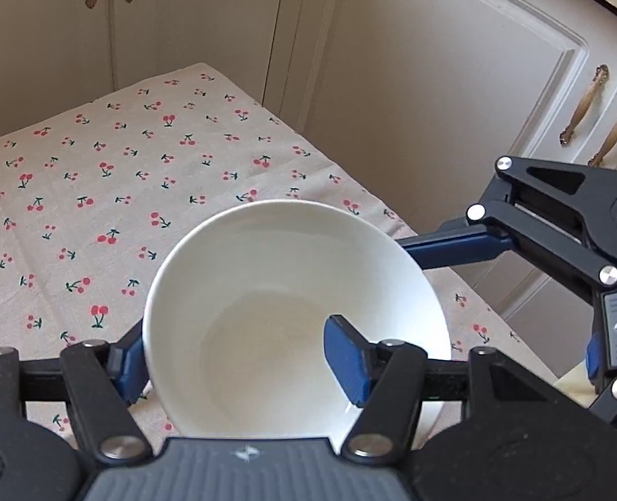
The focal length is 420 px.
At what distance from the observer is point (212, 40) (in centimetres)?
73.1

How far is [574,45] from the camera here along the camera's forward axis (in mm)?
458

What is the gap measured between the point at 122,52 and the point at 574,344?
0.97 meters

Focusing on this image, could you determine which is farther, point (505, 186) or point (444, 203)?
point (444, 203)

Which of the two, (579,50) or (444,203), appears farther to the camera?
(444,203)

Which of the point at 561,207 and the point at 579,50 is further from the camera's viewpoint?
the point at 579,50

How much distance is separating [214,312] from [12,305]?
0.625ft

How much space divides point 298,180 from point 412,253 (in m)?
0.21

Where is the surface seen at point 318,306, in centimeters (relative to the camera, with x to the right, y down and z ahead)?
(0.4, 2.4, 18.2)

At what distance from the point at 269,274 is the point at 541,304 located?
27.50 inches

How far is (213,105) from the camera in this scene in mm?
414

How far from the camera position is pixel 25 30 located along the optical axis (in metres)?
0.44

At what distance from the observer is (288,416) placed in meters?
0.15

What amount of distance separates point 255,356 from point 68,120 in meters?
0.34

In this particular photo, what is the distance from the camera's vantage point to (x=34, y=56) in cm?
48.6

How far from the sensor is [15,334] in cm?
22.9

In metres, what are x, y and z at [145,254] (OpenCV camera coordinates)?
(-0.119, 0.004, 0.293)

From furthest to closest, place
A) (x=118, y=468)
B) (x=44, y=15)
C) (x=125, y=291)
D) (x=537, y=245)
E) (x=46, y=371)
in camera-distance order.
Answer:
(x=44, y=15) → (x=125, y=291) → (x=537, y=245) → (x=46, y=371) → (x=118, y=468)

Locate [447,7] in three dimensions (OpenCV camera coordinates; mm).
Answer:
(235, -376, 566)

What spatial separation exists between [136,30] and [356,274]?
632mm

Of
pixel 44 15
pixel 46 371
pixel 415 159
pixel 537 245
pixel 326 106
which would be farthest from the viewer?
pixel 326 106

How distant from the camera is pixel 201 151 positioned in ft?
1.21

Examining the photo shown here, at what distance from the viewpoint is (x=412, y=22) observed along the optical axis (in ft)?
2.05
